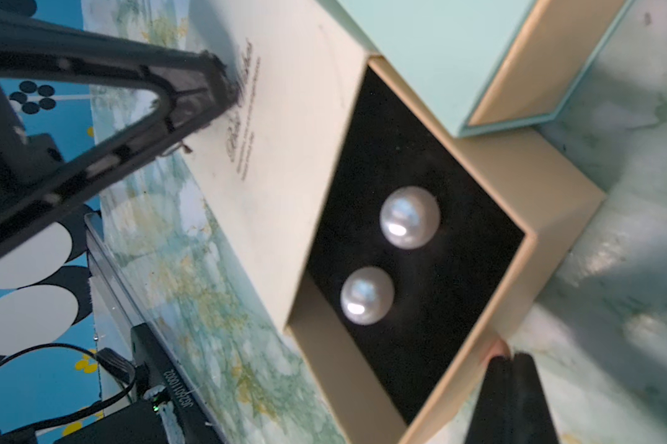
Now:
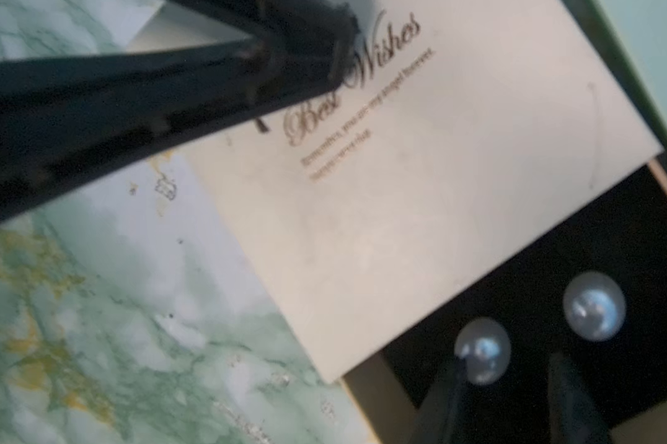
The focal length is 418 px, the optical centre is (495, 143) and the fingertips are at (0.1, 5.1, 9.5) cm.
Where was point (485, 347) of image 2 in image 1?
[362, 291]
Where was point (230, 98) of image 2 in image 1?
[151, 132]
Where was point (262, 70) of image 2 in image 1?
[161, 110]
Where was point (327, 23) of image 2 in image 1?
[191, 66]
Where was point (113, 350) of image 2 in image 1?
[267, 365]
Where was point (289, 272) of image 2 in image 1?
[248, 253]
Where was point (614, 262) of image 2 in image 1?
[408, 166]
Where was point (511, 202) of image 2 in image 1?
[312, 144]
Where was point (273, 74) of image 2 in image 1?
[166, 110]
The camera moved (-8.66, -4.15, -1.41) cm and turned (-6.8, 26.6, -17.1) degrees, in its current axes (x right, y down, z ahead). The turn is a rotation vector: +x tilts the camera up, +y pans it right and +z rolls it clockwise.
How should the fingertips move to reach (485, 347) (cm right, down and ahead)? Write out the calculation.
In image 1: (362, 291)
Lens distortion: small
Without the rotation = (362, 291) rotated by (6.8, -26.6, 17.1) degrees = (52, 184)
Shift in x = 52 − 485 = -433 px
Pixels from centre = 52 − 495 = -443 px
Depth = (focal length × move right − pixels from centre × move ahead) / shift = (418 × (-8.66) − (-443) × (-1.41)) / (-433) = (-3619.88 − 624.63) / (-433) = -4244.51 / (-433) = 9.8 cm
Right of the camera ≈ -0.2 cm
Down from the camera ≈ 4.5 cm
From the fingertips = (right, down, depth) − fingertips = (-0.2, 4.5, 9.8) − (0.1, 5.1, 9.5) = (-0.3, -0.6, 0.3) cm
Would the fingertips close on that exact spot? yes
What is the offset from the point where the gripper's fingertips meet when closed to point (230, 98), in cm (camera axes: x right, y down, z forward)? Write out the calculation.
In image 1: (151, 132)
Lens distortion: small
Without the rotation = (151, 132) rotated by (6.8, -26.6, 17.1) degrees = (-418, -197)
Shift in x = -418 − 230 = -648 px
Pixels from centre = -418 − 495 = -913 px
Depth = (focal length × move right − pixels from centre × move ahead) / shift = (418 × (-8.66) − (-913) × (-1.41)) / (-648) = (-3619.88 − 1287.33) / (-648) = -4907.21 / (-648) = 7.6 cm
Right of the camera = (x − centre x) × depth / focal length = (230 − 495) × 7.6 / 418 = -4.8 cm
Down from the camera = (y − centre y) × depth / focal length = (98 − 143) × 7.6 / 418 = -0.8 cm
From the fingertips = (right, down, depth) − fingertips = (-4.8, -0.8, 7.6) − (0.1, 5.1, 9.5) = (-4.9, -5.9, -1.9) cm
Would the fingertips close on that exact spot? no
